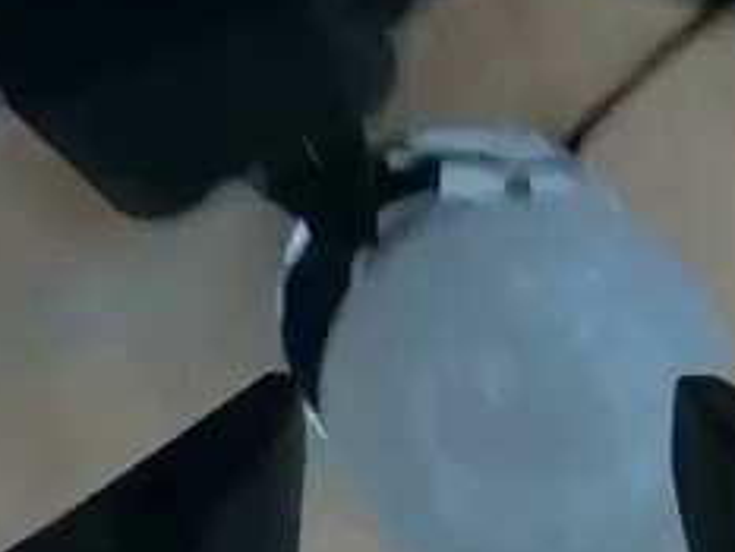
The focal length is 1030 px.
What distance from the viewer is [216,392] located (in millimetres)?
282

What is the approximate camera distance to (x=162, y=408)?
28.2 centimetres

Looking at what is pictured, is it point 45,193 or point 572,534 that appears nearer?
point 572,534

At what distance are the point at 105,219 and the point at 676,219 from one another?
15.5cm

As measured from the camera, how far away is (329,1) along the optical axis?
128 mm

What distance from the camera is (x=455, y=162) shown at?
0.848 feet

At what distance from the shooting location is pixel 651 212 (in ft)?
0.906

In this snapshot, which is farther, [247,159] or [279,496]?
[247,159]

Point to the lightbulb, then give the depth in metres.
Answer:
(512, 399), 0.129 metres

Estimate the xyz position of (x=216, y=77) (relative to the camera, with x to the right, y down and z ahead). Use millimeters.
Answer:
(-20, -26, 133)

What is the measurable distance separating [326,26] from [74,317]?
17.3 centimetres

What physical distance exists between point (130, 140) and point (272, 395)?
53 mm

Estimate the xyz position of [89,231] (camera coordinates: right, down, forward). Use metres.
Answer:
(-0.075, -0.012, 0.279)

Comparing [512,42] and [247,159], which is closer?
[247,159]

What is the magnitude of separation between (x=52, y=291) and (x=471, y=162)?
0.390ft

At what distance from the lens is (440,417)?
0.131 m

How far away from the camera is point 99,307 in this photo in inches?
11.03

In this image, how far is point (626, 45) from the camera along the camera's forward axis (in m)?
0.273
